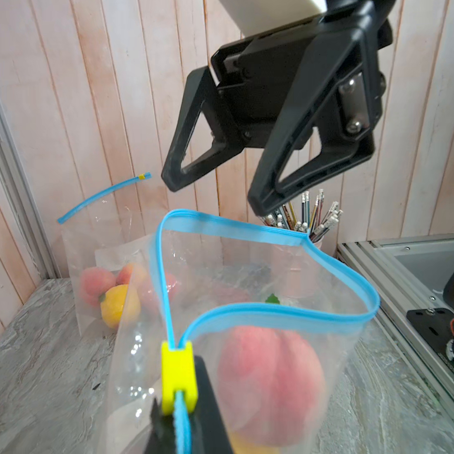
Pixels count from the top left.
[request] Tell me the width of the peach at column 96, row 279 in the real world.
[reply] 5.9 cm
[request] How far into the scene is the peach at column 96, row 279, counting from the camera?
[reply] 51.7 cm
